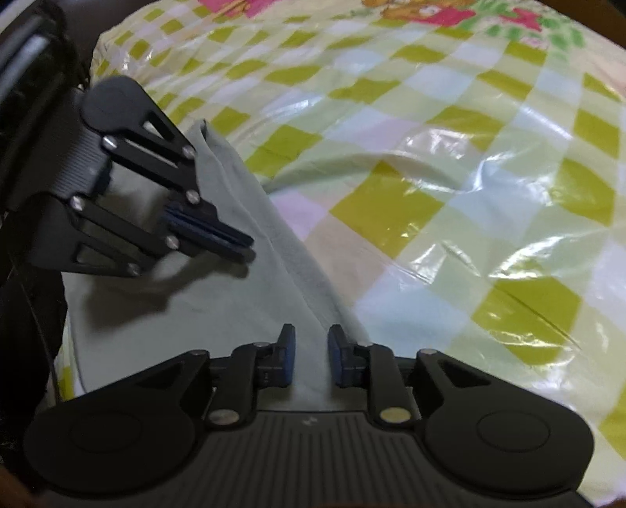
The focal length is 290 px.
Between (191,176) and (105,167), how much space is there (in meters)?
0.055

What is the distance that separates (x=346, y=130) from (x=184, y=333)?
19.7 centimetres

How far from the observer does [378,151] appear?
20.2cm

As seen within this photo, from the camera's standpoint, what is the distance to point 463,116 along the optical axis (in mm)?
203

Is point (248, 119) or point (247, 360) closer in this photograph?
point (247, 360)

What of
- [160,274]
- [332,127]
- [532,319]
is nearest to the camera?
[532,319]

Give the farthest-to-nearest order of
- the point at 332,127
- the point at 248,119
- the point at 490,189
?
the point at 248,119, the point at 332,127, the point at 490,189

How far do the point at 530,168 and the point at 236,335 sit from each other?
0.237 metres

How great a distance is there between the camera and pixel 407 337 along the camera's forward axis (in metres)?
0.151

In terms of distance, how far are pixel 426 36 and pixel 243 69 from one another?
274 mm

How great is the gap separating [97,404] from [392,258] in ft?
0.530

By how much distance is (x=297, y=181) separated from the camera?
8.39 inches

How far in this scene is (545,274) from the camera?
13.3 cm

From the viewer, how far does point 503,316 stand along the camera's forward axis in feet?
0.439

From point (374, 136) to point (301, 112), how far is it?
8.6cm

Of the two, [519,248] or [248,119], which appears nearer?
[519,248]

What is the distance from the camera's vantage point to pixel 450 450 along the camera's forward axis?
0.135ft

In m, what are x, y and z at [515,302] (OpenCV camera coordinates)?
(0.118, 0.023, 0.134)

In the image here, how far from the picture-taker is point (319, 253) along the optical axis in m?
0.188

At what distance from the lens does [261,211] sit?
193 millimetres

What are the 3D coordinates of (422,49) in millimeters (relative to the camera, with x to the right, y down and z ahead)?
(145, -268, 276)

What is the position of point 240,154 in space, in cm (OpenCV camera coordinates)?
(-6.1, -9.7, 24.7)

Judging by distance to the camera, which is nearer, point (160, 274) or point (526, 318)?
point (526, 318)
